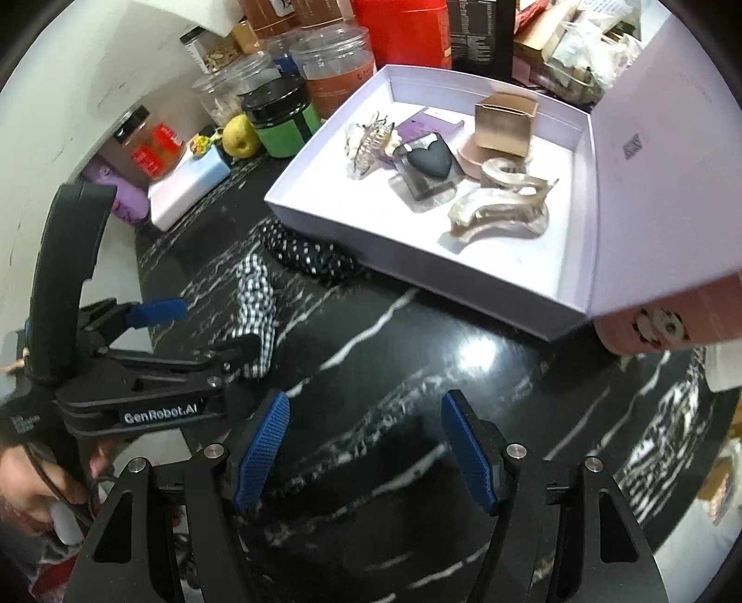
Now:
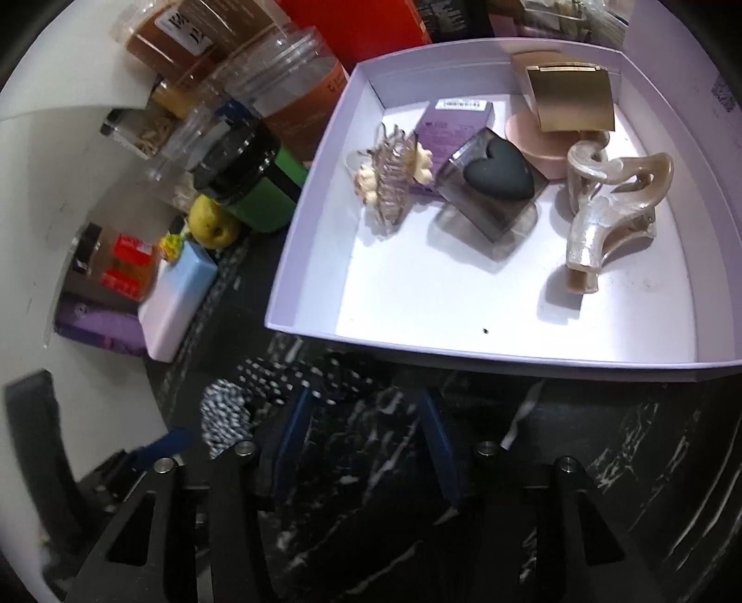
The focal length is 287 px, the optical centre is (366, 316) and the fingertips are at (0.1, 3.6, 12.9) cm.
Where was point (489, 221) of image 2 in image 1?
[415, 187]
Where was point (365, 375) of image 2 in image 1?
[307, 255]
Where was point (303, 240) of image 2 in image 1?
[303, 162]
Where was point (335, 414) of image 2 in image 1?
[281, 278]
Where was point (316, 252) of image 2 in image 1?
[307, 172]
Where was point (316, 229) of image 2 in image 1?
[312, 160]
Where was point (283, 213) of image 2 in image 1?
[293, 147]
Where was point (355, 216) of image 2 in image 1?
[339, 162]
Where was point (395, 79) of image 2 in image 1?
[408, 83]
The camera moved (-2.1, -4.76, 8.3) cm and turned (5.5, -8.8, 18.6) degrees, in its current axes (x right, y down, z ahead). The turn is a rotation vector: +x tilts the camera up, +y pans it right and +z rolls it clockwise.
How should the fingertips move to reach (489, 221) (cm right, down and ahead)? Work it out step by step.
Same point in image 1: (415, 187)
Lens distortion: too large to triangulate
Depth ≈ 12.0 cm
Right of the camera ≈ 5.8 cm
Down from the camera ≈ -4.5 cm
From the fingertips = (right, down, depth) − fingertips = (5.8, -4.5, 12.0) − (0.1, 3.6, 12.9) = (5.7, -8.1, -0.9) cm
Between the fingers? no
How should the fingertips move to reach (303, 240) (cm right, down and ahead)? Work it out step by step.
Same point in image 1: (303, 162)
Lens distortion: too large to triangulate
Depth ≈ 13.4 cm
Right of the camera ≈ -3.1 cm
Down from the camera ≈ -3.7 cm
From the fingertips = (right, down, depth) − fingertips = (-3.1, -3.7, 13.4) − (0.1, 3.6, 12.9) = (-3.2, -7.3, 0.5) cm
Between the fingers? no
